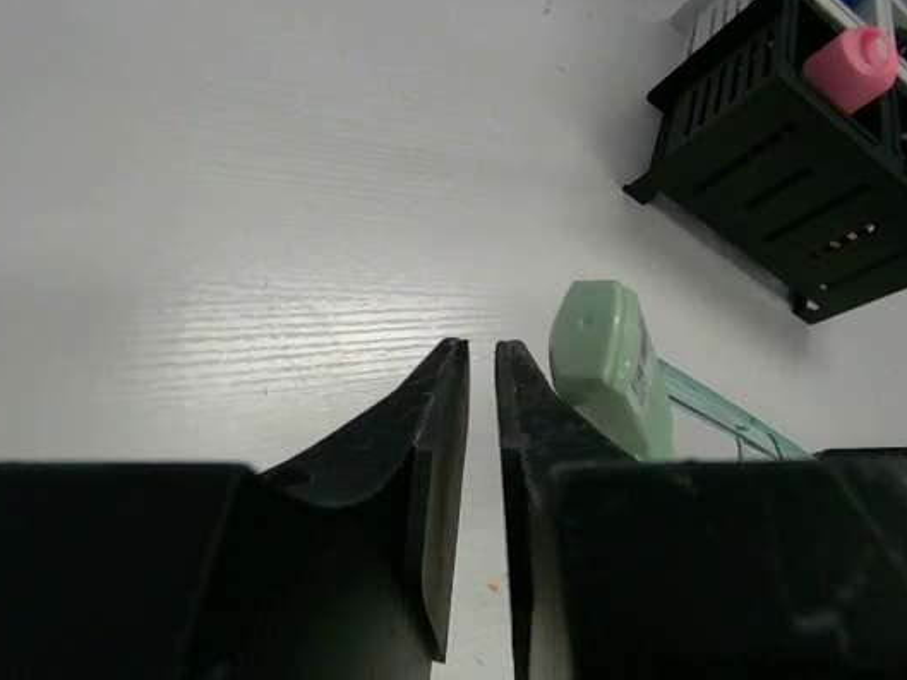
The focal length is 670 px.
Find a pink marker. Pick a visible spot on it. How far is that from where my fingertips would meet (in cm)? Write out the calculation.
Where the fingertips would meet: at (479, 351), depth ~ 14.9 cm
Pink marker: at (852, 71), depth ~ 37.1 cm
Forward = object depth - fingertip depth = 37.1 - 14.9 = 22.2 cm
Right of the fingertips ~ 19.9 cm
Down from the fingertips ~ -13.2 cm
Straight-line distance = sqrt(forward**2 + right**2 + down**2) = sqrt(22.2**2 + 19.9**2 + (-13.2)**2) = 32.6 cm
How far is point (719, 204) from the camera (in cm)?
43.5
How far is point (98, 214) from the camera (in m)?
0.27
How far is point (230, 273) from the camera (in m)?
0.29
